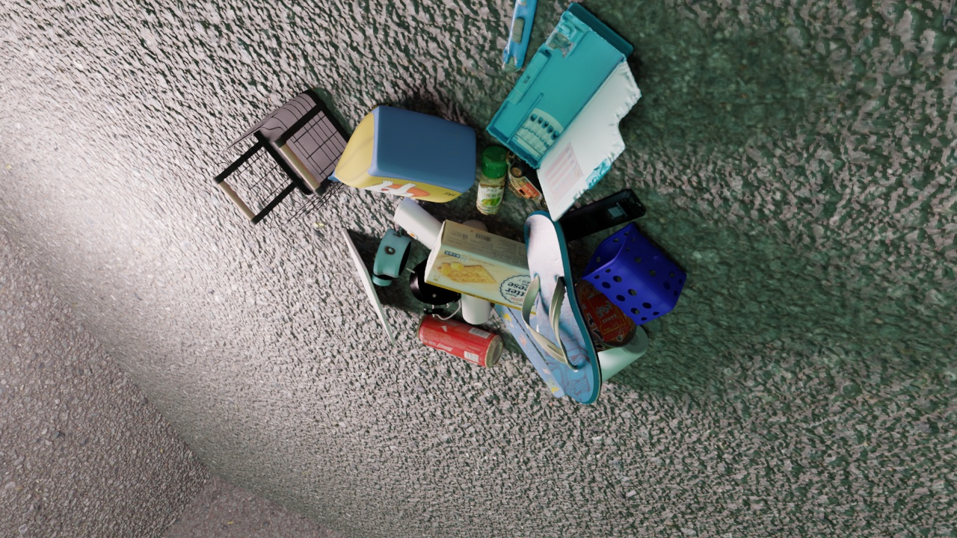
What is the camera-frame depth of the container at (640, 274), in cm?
99.1
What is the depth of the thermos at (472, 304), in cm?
119.7
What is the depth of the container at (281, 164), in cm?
117.5
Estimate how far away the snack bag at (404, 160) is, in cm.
102.3
